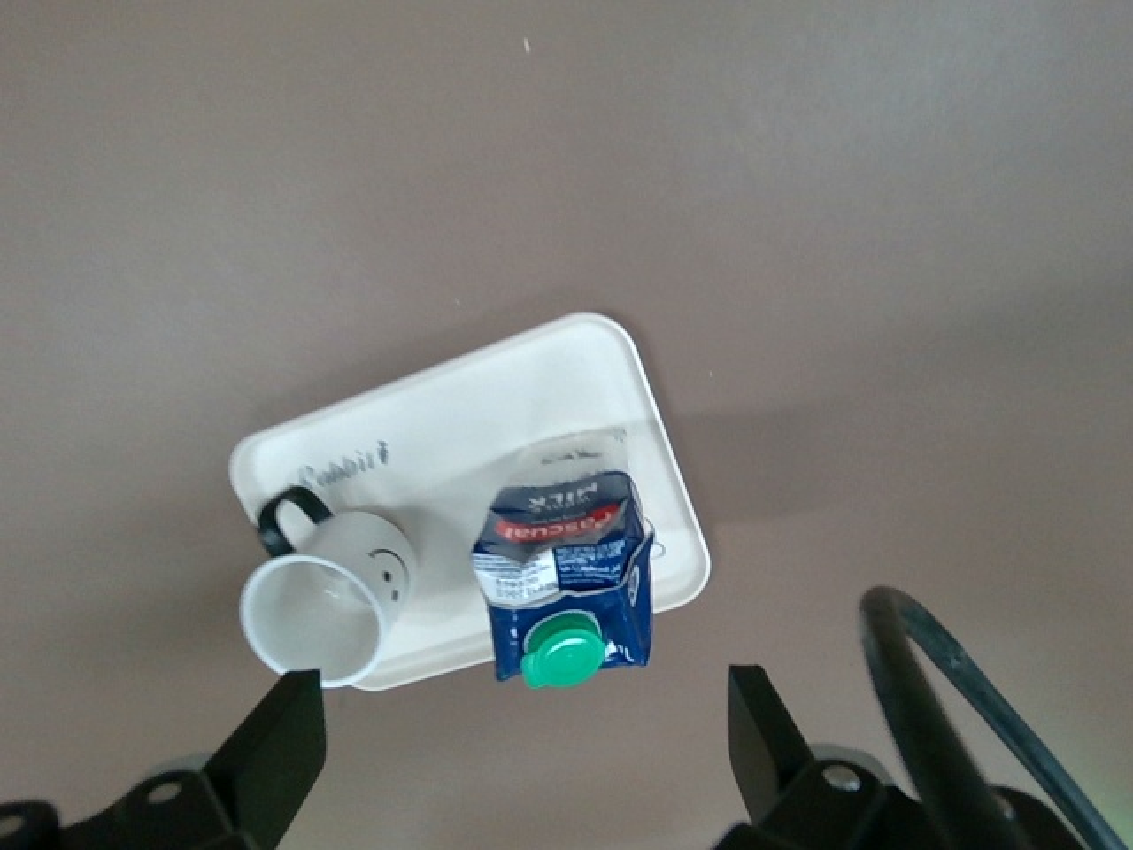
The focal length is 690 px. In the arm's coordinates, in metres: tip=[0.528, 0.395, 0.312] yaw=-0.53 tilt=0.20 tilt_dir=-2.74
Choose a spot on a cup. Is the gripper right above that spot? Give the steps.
Cup: pixel (321, 606)
Spot straight below the gripper: (604, 392)
Error right in the picture ≈ -0.196 m
Error up in the picture ≈ -0.146 m
Picture right, in the arm's axes = (cos(yaw), sin(yaw)) = (cos(-0.53), sin(-0.53)) = (0.863, -0.506)
Picture up, in the arm's axes = (-sin(yaw), cos(yaw)) = (0.506, 0.863)
Move = error right · picture right + error up · picture up = -0.196 · (0.863, -0.506) + (-0.146) · (0.506, 0.863) = (-0.243, -0.027) m
Target = tip + move = (0.528, 0.395) + (-0.243, -0.027) = (0.285, 0.368) m
Length of the move = √((-0.243)² + (-0.027)²) = 0.244 m
Lined up (within 0.02 m)? 0.244 ≥ 0.02, so no
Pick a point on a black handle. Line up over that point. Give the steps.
Black handle: pixel (301, 496)
Spot straight below the gripper: (604, 392)
Error right in the picture ≈ -0.207 m
Error up in the picture ≈ -0.069 m
Picture right, in the arm's axes = (cos(yaw), sin(yaw)) = (cos(-0.53), sin(-0.53)) = (0.863, -0.506)
Picture up, in the arm's axes = (-sin(yaw), cos(yaw)) = (0.506, 0.863)
Move = error right · picture right + error up · picture up = -0.207 · (0.863, -0.506) + (-0.069) · (0.506, 0.863) = (-0.214, 0.045) m
Target = tip + move = (0.528, 0.395) + (-0.214, 0.045) = (0.314, 0.440) m
Length of the move = √((-0.214)² + 0.045²) = 0.219 m
Lined up before moving (within 0.02 m)? 0.219 ≥ 0.02, so no
